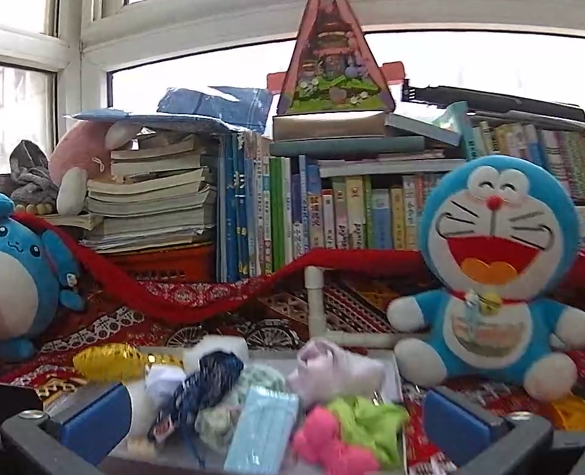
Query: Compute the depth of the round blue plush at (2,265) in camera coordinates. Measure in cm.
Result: 54.1 centimetres from the camera.
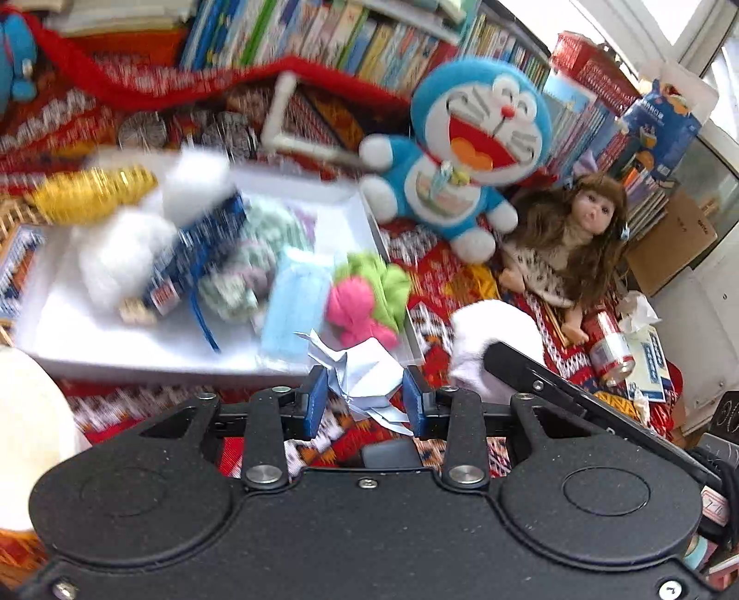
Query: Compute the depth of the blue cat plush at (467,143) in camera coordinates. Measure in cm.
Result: 34.2 centimetres from the camera.
